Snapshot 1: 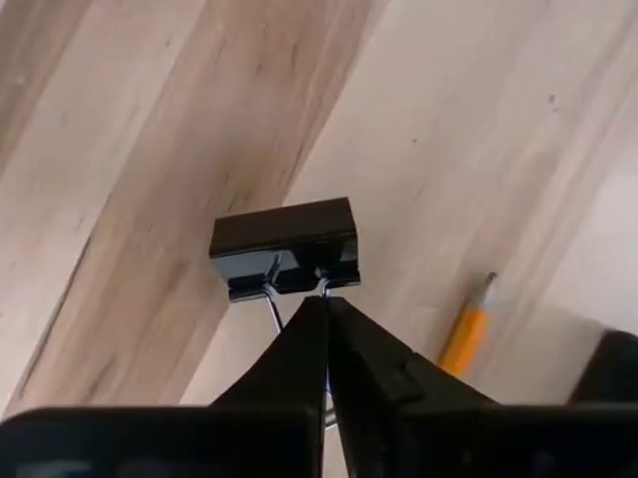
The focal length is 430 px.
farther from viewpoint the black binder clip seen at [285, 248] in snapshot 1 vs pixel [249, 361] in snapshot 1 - Pixel [249, 361] in snapshot 1.
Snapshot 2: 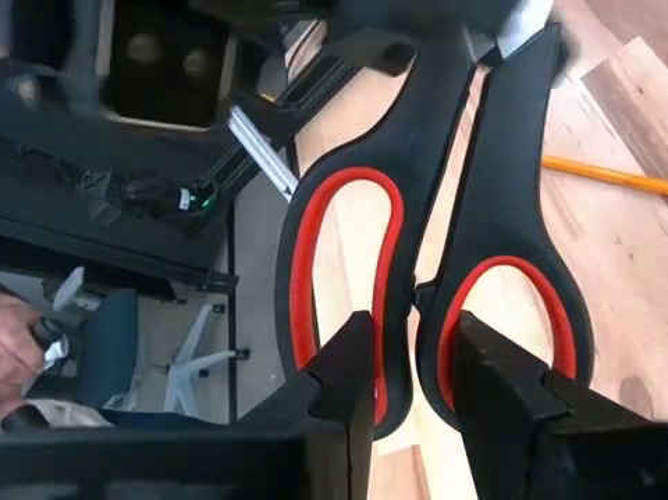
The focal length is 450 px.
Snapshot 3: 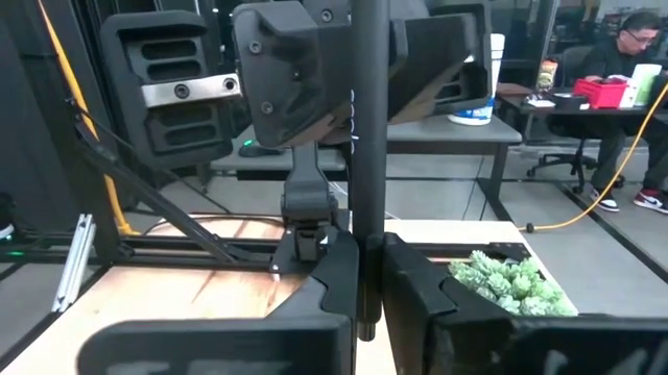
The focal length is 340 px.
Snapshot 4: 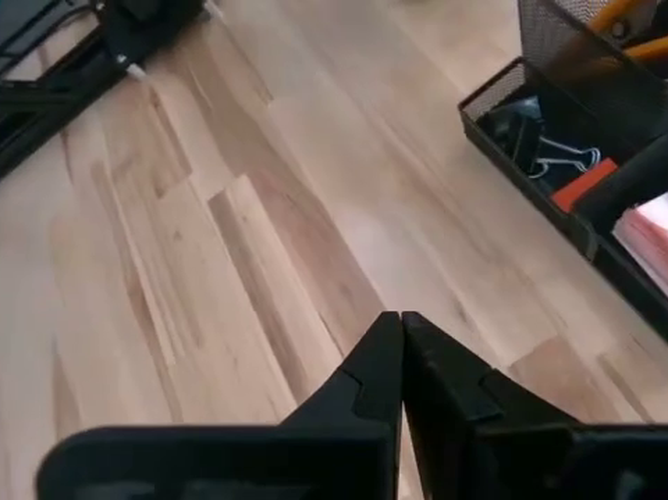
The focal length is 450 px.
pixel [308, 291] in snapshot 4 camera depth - 33.2 cm.
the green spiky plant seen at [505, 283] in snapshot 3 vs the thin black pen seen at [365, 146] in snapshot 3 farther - The green spiky plant.
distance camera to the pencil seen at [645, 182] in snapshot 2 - 25.7 cm.
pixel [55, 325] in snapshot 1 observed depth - 11.3 cm.
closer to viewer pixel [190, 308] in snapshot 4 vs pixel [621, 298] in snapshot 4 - Pixel [621, 298] in snapshot 4.
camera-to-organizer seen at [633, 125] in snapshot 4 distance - 22.4 cm.
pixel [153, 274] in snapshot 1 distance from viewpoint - 11.6 cm.
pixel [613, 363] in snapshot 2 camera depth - 24.7 cm.
